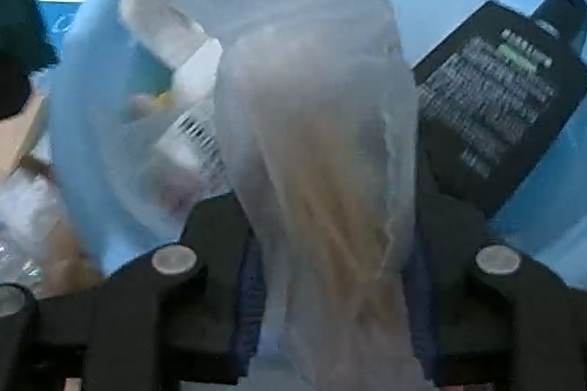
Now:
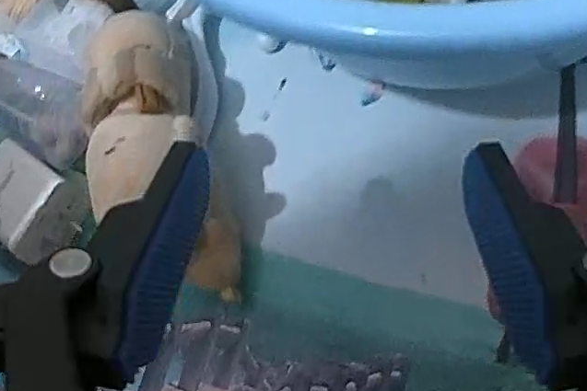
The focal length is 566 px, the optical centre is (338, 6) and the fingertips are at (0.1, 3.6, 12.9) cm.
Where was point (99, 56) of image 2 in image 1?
[55, 256]
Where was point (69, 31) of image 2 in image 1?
[35, 214]
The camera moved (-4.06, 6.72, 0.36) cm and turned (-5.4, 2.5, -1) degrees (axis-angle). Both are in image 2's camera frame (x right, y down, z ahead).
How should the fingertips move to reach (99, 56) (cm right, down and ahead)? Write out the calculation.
Same point in image 1: (55, 256)
Lens distortion: too large to triangulate
Depth: about 20.6 cm
Right of the camera: about -9.3 cm
Down from the camera: about 2.0 cm
From the fingertips = (right, down, depth) - fingertips = (-9.3, 2.0, 20.6) - (0.1, 3.6, 12.9) = (-9.4, -1.6, 7.7) cm
Would the fingertips close on that exact spot? no
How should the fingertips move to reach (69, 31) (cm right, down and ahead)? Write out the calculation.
Same point in image 1: (35, 214)
Lens distortion: too large to triangulate
Depth: about 24.2 cm
Right of the camera: about -12.5 cm
Down from the camera: about 1.2 cm
From the fingertips = (right, down, depth) - fingertips = (-12.5, 1.2, 24.2) - (0.1, 3.6, 12.9) = (-12.6, -2.4, 11.3) cm
Would the fingertips close on that exact spot? no
